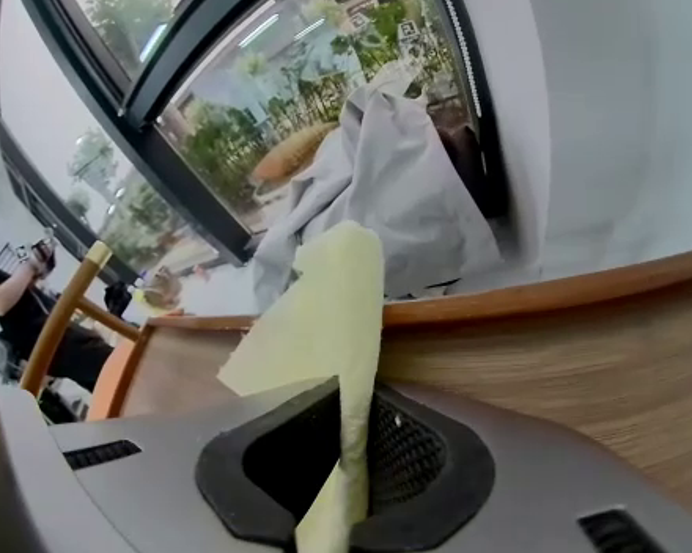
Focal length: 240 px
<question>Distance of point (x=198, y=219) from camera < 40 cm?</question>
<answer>no</answer>
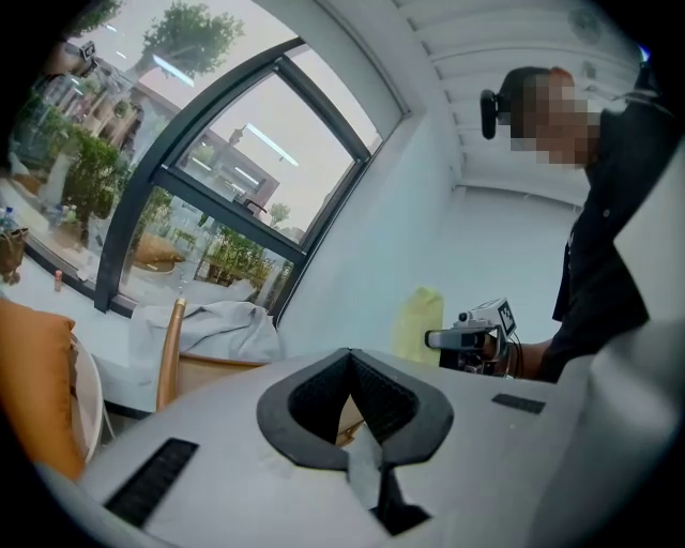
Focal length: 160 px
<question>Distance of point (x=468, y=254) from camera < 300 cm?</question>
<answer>yes</answer>
